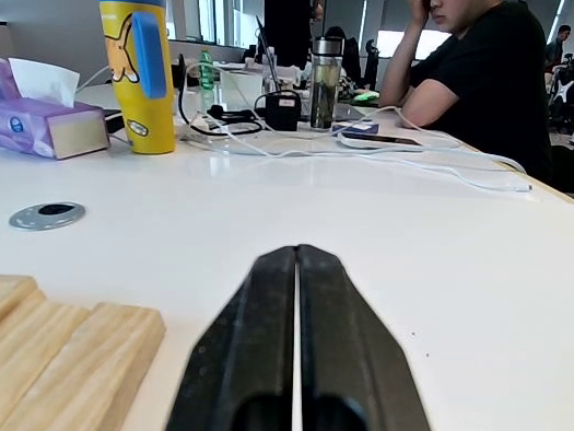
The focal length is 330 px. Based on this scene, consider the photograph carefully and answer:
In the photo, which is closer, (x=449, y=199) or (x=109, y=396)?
(x=109, y=396)

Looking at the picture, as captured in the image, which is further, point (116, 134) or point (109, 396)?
point (116, 134)

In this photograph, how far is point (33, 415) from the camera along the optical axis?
0.385 ft

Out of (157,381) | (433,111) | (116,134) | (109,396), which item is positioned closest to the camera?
(109,396)

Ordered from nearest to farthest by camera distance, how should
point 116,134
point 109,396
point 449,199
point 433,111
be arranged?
point 109,396, point 449,199, point 116,134, point 433,111

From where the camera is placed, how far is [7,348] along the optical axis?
0.467 feet

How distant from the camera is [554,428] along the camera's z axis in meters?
0.15

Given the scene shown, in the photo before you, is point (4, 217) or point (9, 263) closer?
point (9, 263)

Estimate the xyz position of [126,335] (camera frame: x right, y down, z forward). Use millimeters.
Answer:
(-78, 58, 157)

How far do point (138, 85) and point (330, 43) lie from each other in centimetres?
41.7

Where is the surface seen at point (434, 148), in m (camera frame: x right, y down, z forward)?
(0.301, -0.135, 0.693)

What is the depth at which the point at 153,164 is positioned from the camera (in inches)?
19.12

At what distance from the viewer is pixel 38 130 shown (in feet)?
1.51

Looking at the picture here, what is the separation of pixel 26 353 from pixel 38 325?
0.68 inches

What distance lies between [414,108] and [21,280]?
90.9cm

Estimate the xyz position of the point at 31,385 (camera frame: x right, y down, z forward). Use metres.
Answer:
(-0.103, 0.068, 0.128)

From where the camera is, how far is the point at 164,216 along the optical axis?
13.19 inches

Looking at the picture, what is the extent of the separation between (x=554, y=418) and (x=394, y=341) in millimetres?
161

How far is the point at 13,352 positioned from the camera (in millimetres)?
140

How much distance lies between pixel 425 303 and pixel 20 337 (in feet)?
0.77

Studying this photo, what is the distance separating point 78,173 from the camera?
0.43 m

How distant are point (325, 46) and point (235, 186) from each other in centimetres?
45.4

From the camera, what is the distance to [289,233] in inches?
12.43
